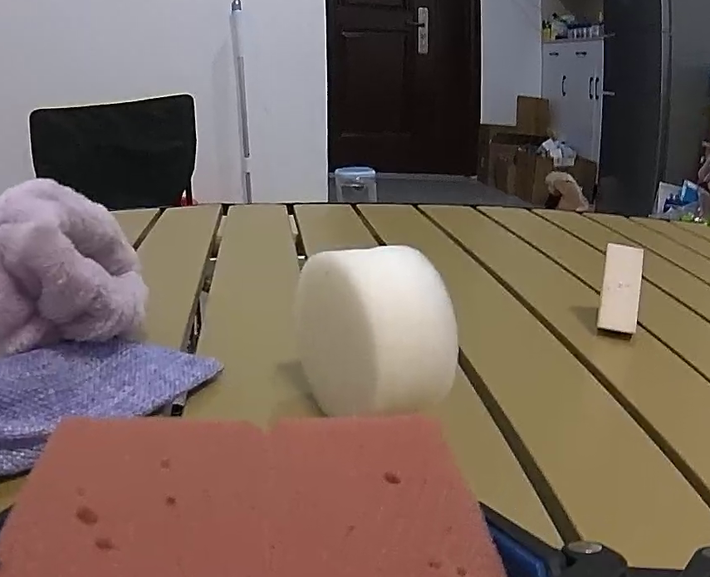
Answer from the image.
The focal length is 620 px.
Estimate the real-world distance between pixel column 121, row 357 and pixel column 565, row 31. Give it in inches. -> 159.7 in
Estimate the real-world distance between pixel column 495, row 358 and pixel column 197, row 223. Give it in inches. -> 12.3 in
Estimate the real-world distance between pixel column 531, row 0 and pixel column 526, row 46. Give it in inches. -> 13.4 in
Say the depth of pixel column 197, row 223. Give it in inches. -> 19.6 in
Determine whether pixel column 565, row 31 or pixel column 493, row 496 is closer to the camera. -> pixel column 493, row 496
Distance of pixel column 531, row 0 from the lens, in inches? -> 149.8 in
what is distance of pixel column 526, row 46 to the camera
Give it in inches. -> 153.7 in
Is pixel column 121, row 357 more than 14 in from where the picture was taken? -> nope
